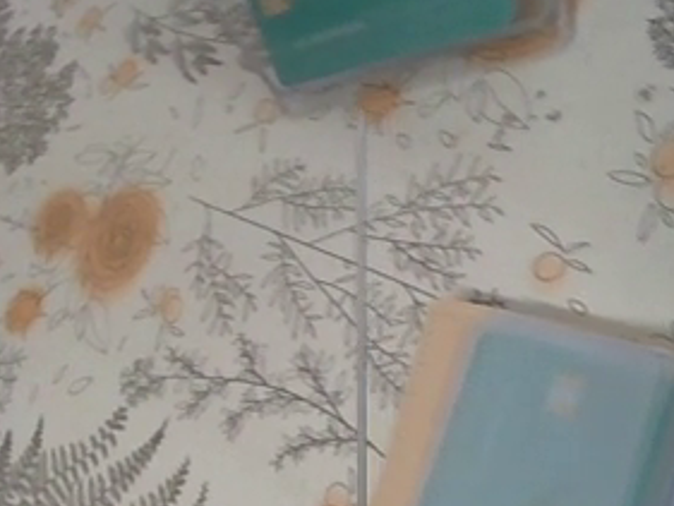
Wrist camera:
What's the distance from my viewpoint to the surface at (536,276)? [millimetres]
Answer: about 255 millimetres
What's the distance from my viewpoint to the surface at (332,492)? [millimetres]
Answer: about 268 millimetres
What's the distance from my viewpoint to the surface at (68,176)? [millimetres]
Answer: about 402 millimetres
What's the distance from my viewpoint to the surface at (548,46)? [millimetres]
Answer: about 279 millimetres
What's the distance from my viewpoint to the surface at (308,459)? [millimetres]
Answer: about 277 millimetres
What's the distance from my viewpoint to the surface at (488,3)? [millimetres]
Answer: about 276 millimetres
